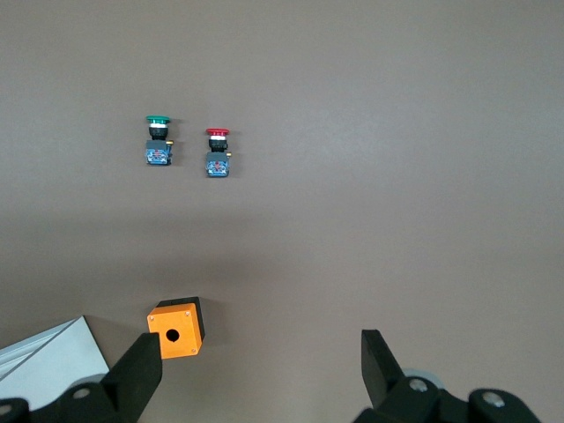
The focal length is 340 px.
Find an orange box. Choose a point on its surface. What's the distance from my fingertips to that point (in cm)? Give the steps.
Where the fingertips would meet: pixel (261, 337), depth ≈ 16.4 cm
Orange box: pixel (174, 319), depth ≈ 55.5 cm
Forward = object depth − fingertip depth = 55.5 − 16.4 = 39.1 cm
Right of the fingertips ≈ -16.7 cm
Down from the fingertips ≈ 11.4 cm
Total distance = √(forward² + right² + down²) = √(39.1² + (-16.7)² + 11.4²) = 44.0 cm
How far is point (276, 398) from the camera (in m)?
0.647
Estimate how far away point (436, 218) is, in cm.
60.7
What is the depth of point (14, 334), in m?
0.612
